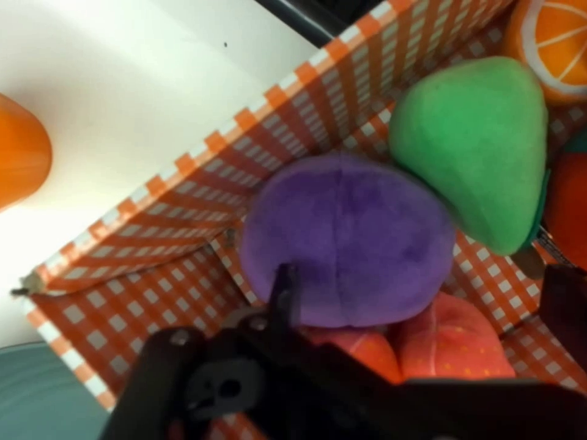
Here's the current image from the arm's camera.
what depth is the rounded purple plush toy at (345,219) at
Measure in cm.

16.3 centimetres

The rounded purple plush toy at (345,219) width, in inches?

3.2 inches

